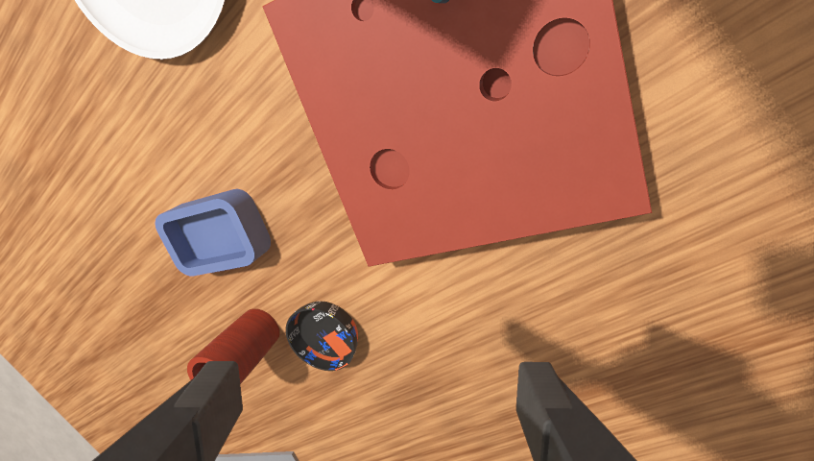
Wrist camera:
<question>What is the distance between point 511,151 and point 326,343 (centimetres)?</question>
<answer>22.8</answer>
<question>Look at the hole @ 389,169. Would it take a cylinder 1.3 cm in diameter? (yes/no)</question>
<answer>Yes</answer>
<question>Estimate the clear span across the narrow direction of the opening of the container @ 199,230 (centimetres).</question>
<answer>4.0</answer>
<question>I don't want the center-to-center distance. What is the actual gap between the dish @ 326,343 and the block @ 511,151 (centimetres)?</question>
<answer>6.5</answer>
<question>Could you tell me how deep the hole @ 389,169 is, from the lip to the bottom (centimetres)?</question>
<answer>0.5</answer>
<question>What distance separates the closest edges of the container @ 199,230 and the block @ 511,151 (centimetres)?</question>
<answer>8.8</answer>
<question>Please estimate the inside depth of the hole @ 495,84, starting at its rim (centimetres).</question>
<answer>1.2</answer>
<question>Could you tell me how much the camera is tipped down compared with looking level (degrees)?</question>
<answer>60</answer>
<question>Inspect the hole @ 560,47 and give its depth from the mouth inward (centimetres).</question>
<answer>0.5</answer>
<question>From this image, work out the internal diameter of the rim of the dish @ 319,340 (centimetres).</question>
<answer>5.7</answer>
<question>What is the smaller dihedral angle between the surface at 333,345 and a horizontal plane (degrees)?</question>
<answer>0</answer>
